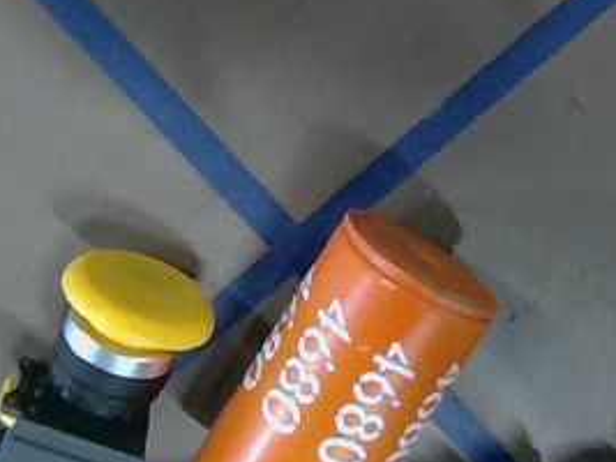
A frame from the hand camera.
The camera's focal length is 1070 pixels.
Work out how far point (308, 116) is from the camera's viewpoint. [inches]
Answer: ~11.1 in
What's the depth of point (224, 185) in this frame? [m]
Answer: ~0.287 m
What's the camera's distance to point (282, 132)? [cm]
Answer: ~28.3 cm
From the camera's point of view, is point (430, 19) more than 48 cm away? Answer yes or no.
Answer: no
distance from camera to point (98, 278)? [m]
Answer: ~0.269 m
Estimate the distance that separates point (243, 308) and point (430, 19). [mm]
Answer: ~93 mm
